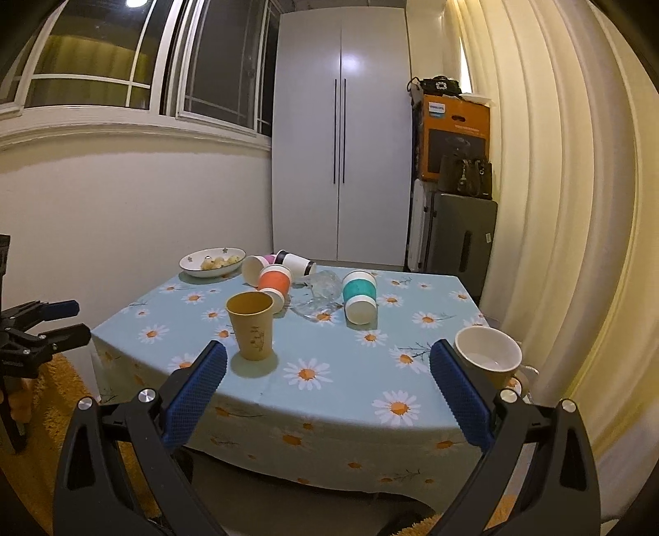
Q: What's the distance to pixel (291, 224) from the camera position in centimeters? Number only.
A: 188.9
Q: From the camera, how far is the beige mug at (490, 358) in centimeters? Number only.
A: 29.1
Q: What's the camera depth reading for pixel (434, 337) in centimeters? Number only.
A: 41.0
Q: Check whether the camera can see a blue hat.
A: no
